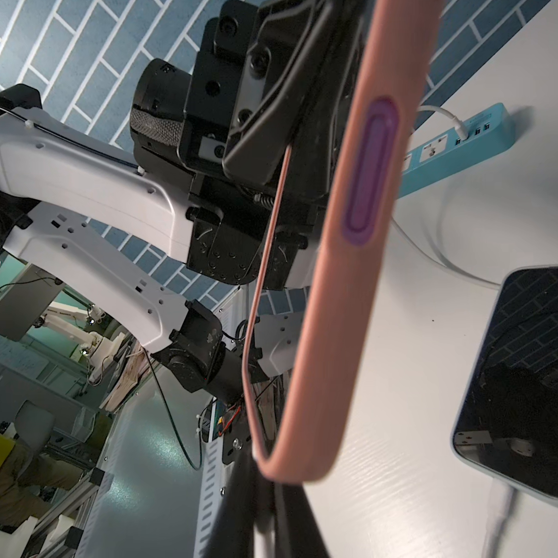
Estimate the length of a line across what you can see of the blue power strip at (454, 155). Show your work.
Physical size ≈ 4.8 cm
Edges: (442, 133), (462, 170)
Size in the image = √((462 − 442)² + (170 − 133)²) = 42 px
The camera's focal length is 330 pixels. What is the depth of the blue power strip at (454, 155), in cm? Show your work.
Depth = focal length × physical size ÷ size in the image = 330 × 4.8 ÷ 42 = 37.7 cm
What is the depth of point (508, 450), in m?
0.206
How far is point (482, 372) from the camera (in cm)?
24.2
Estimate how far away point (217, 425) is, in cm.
47.2
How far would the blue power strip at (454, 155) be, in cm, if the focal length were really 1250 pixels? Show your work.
Depth = focal length × physical size ÷ size in the image = 1250 × 4.8 ÷ 42 = 142.9 cm
